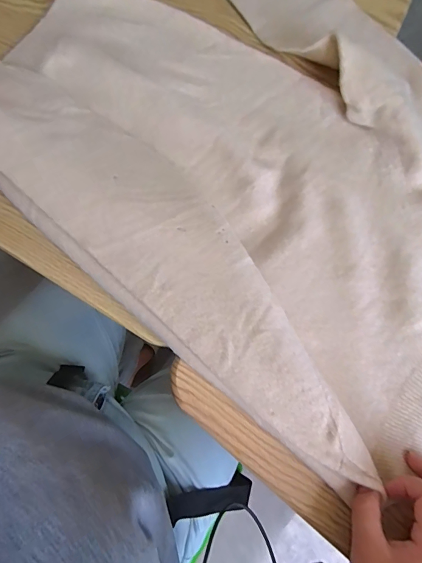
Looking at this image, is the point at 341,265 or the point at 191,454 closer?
the point at 341,265

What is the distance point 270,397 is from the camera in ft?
1.001

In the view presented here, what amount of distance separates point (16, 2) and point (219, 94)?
273mm

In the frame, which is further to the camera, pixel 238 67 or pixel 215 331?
pixel 238 67

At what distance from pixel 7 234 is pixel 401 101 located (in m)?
0.404

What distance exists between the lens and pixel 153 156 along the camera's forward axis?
37.3cm

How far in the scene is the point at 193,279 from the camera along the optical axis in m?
0.329

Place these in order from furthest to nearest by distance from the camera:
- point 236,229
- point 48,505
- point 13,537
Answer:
point 236,229
point 48,505
point 13,537

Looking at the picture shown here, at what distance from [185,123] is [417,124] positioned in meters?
0.228

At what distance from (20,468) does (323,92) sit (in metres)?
0.438

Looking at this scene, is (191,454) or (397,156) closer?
(397,156)

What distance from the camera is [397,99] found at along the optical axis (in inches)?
14.76

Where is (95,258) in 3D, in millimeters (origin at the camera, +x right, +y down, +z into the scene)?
(-104, -20, 336)

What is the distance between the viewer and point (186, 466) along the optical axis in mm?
487

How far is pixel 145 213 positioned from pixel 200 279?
79mm

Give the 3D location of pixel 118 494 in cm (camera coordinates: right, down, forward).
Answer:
(-6.3, 14.3, 25.0)

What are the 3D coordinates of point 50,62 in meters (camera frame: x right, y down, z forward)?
(-0.175, -0.234, 0.410)

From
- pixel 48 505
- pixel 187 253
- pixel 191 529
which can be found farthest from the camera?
pixel 191 529

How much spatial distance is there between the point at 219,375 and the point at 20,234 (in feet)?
0.796

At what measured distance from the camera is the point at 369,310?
1.144ft

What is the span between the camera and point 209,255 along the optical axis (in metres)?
0.332

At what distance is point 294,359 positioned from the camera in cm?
30.7

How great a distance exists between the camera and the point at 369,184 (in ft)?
1.259
